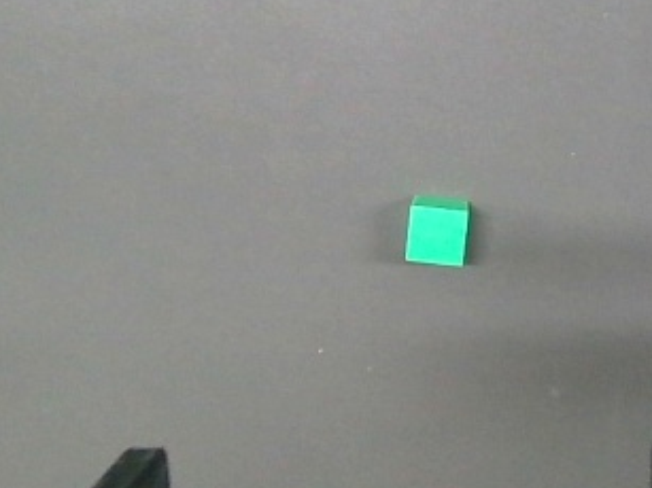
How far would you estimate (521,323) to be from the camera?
1.752ft

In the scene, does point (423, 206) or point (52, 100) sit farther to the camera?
point (52, 100)

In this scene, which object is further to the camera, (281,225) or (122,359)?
(122,359)

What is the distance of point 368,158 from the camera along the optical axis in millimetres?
529

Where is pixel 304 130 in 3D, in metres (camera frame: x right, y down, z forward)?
(-0.012, -0.073, 0.532)

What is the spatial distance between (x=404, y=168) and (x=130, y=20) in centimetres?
19.4

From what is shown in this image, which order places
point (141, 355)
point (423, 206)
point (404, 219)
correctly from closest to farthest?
point (423, 206)
point (404, 219)
point (141, 355)

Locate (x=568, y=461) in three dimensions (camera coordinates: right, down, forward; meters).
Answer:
(0.164, 0.148, 0.549)

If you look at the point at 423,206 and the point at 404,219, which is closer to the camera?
the point at 423,206

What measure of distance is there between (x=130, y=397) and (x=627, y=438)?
13.22 inches

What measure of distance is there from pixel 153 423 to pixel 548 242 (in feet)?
0.961

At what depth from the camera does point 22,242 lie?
577 mm

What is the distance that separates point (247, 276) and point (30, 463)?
0.667ft

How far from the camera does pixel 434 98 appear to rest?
0.513 meters

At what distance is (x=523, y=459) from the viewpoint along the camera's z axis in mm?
554

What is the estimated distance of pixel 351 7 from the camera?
50.8 cm

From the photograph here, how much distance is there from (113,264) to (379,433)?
208 millimetres

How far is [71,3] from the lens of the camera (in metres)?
0.535

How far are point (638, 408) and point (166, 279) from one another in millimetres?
324

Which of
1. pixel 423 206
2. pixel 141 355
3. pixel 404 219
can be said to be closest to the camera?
pixel 423 206

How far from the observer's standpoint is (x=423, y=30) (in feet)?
1.655

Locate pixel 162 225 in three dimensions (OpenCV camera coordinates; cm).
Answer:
(-10.3, -1.3, 55.9)

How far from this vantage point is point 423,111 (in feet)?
1.694
